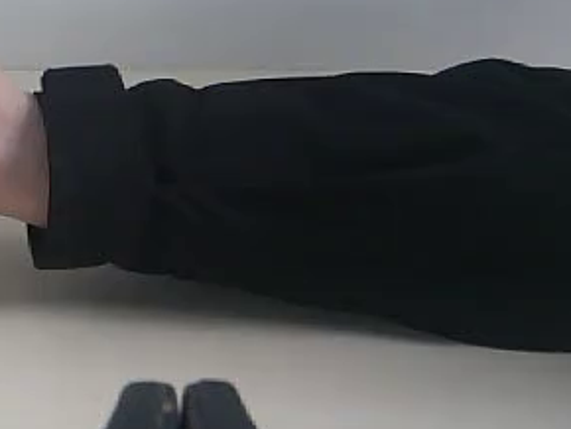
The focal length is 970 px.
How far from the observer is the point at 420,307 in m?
0.42

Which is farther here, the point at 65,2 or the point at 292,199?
the point at 65,2

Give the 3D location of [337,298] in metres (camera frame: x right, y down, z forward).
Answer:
(0.021, 0.035, 0.413)

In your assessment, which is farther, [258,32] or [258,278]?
[258,32]

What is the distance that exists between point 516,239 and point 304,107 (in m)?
0.10

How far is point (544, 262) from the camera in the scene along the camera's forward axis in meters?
0.40

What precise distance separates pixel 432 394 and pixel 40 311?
17.3 centimetres

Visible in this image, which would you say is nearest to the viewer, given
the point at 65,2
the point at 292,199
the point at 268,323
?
the point at 292,199

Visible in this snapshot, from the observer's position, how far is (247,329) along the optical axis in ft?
1.42

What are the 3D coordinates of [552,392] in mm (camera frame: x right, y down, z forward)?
(108, 73, 418)

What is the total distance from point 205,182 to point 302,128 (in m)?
0.04

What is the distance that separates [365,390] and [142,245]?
10.9cm

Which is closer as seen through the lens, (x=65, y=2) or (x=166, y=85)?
(x=166, y=85)

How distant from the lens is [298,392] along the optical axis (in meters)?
0.40

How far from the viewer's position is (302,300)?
0.42m

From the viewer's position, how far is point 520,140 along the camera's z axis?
388mm

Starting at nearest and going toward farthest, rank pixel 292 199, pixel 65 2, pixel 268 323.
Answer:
pixel 292 199
pixel 268 323
pixel 65 2

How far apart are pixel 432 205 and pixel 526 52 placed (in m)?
0.36

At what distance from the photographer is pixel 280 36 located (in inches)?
26.53

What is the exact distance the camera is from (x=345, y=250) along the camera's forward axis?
0.39 m

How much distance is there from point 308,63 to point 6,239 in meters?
0.29

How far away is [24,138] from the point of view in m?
0.38

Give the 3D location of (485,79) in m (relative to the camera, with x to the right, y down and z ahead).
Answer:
(0.080, -0.055, 0.404)
